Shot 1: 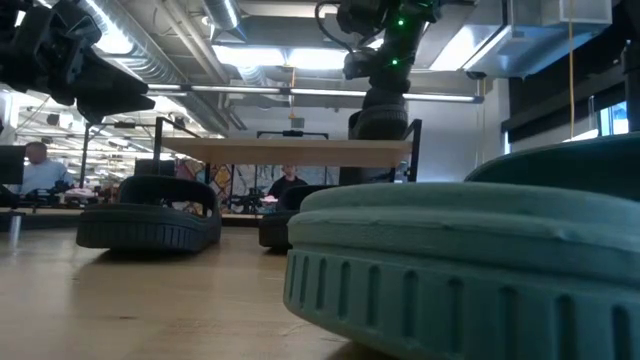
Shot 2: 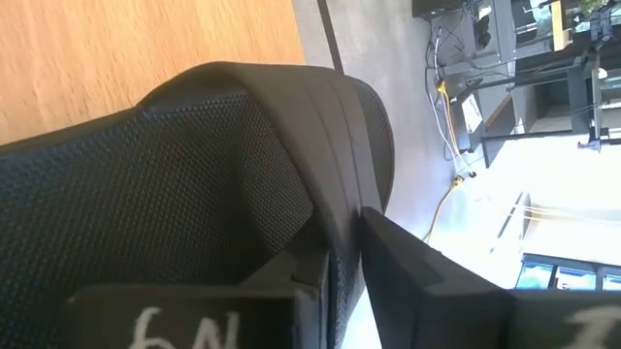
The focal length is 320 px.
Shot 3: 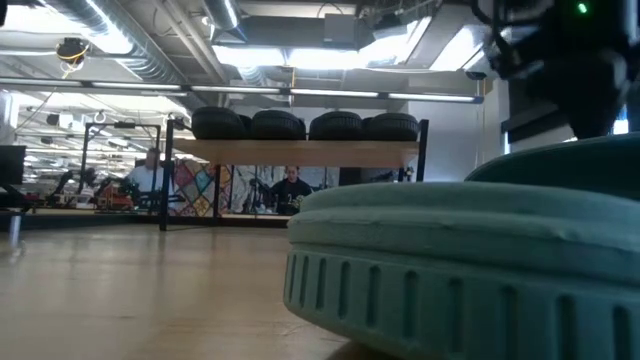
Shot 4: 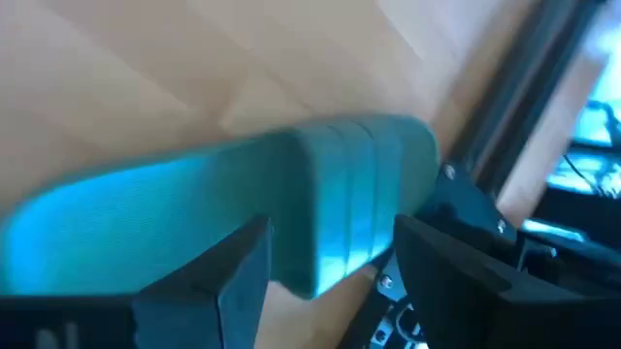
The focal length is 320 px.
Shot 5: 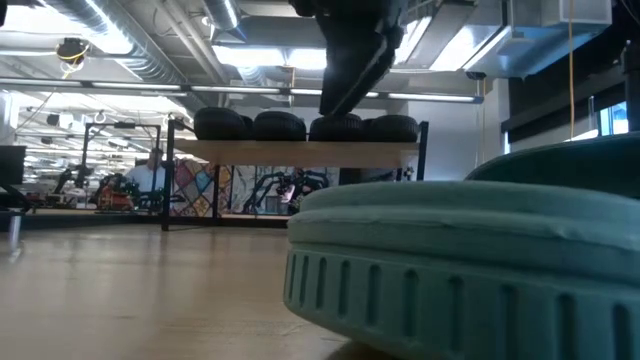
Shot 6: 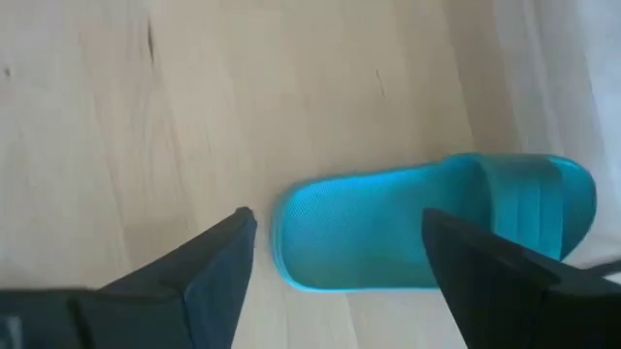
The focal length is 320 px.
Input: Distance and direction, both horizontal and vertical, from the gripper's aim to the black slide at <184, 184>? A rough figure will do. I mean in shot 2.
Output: The offset is 57 millimetres to the left and 10 millimetres up.
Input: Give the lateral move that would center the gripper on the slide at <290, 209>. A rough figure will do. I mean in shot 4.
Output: 22 millimetres to the left, approximately.
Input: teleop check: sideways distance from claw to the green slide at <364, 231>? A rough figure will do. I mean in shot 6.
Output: Estimate: 31 millimetres to the right.
